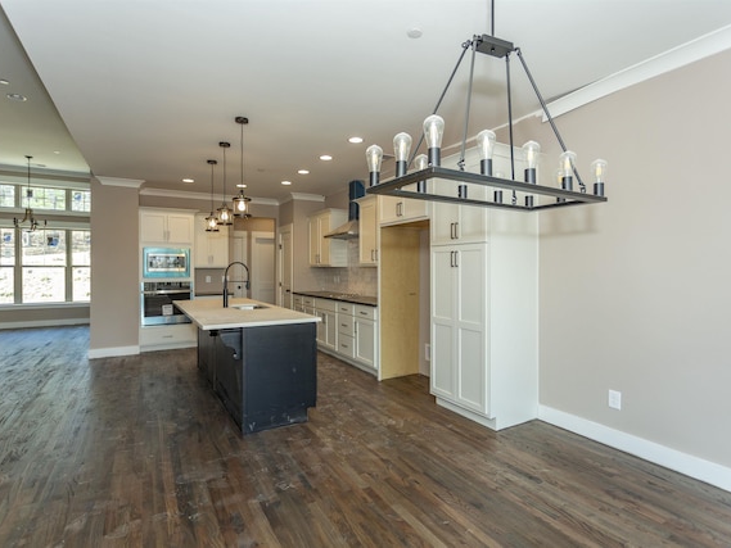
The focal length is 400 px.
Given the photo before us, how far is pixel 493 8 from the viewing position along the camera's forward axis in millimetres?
2078

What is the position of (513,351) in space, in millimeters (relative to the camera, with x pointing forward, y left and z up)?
(3368, -1251, -653)

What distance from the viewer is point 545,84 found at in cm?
293

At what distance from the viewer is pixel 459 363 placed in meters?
3.54

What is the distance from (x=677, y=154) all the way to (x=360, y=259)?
140 inches

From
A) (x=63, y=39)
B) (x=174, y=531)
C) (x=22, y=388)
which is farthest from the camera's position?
(x=22, y=388)

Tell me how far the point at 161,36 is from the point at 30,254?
28.0 ft

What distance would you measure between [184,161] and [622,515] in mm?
5361

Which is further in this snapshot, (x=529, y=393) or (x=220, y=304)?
(x=220, y=304)

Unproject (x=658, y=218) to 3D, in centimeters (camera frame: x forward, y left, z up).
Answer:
(266, -197, 37)

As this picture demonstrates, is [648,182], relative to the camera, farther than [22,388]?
No

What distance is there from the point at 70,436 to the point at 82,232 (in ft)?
24.5

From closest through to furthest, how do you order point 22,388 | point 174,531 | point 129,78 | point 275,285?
point 174,531 < point 129,78 < point 22,388 < point 275,285

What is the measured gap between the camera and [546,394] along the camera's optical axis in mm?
3446

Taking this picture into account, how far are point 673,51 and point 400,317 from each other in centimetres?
344

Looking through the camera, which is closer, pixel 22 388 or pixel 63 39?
pixel 63 39

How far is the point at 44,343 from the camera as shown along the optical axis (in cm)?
699

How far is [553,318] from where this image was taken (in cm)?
339

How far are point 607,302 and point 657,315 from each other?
346 millimetres

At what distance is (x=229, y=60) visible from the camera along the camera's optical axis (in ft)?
8.65

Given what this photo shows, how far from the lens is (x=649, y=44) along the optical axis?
7.95 ft

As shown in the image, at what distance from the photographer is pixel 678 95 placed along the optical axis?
254 centimetres

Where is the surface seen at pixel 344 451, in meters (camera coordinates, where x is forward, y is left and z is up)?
(2.92, 0.15, -1.29)
